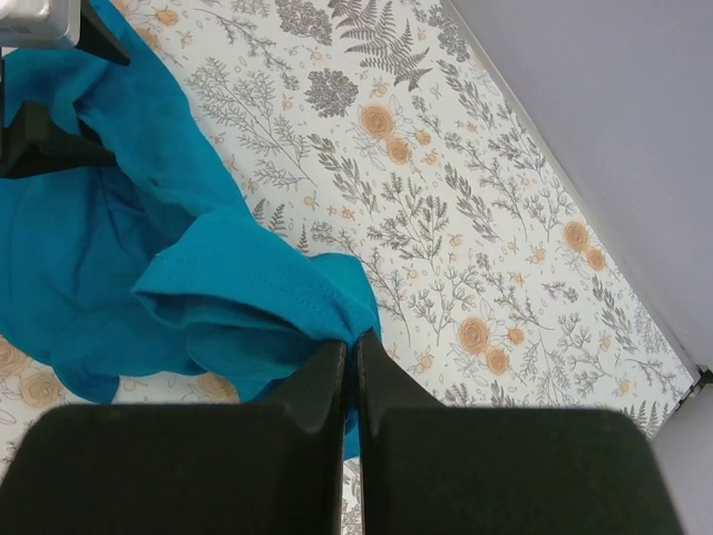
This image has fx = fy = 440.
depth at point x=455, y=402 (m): 0.460
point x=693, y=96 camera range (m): 0.429
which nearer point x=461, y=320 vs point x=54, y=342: point x=54, y=342
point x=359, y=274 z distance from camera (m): 0.442
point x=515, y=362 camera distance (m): 0.492
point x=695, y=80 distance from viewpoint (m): 0.421
